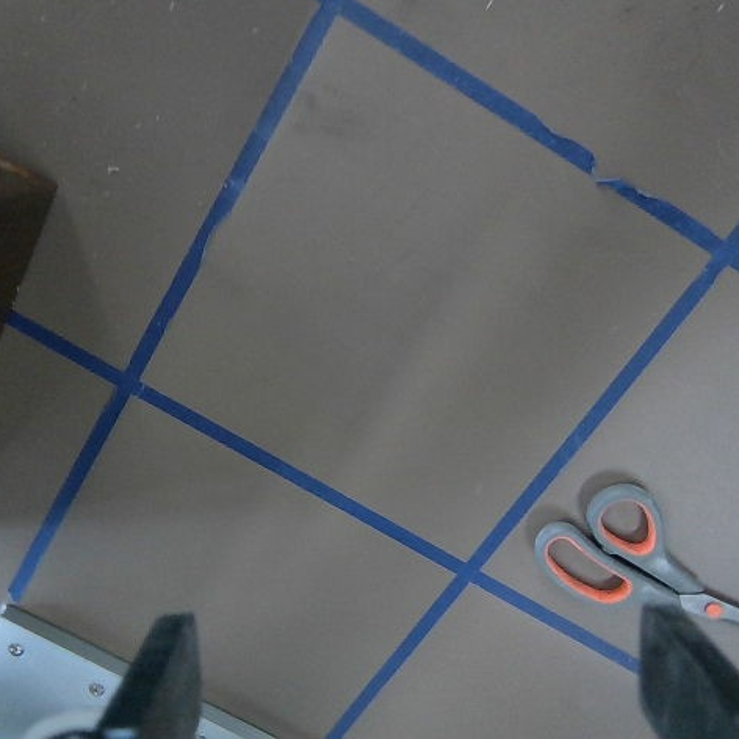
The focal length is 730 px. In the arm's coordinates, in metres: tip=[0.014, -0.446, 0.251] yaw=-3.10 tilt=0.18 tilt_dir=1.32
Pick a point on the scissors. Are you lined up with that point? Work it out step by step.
Scissors: pixel (647, 570)
Where the gripper would land: (408, 340)
Offset right in the image ≈ 0.144 m
Offset up in the image ≈ -0.147 m
Image right, in the arm's axes = (cos(yaw), sin(yaw)) = (cos(-3.10), sin(-3.10)) = (-0.999, -0.042)
Image up, in the arm's axes = (-sin(yaw), cos(yaw)) = (0.042, -0.999)
Move = offset right × image right + offset up × image up = 0.144 × (-0.999, -0.042) + (-0.147) × (0.042, -0.999) = (-0.150, 0.141) m
Target = tip + move = (0.014, -0.446) + (-0.150, 0.141) = (-0.136, -0.305) m
Length of the move = √((-0.150)² + 0.141²) = 0.206 m
Lined up (within 0.02 m)? 0.206 ≥ 0.02, so no
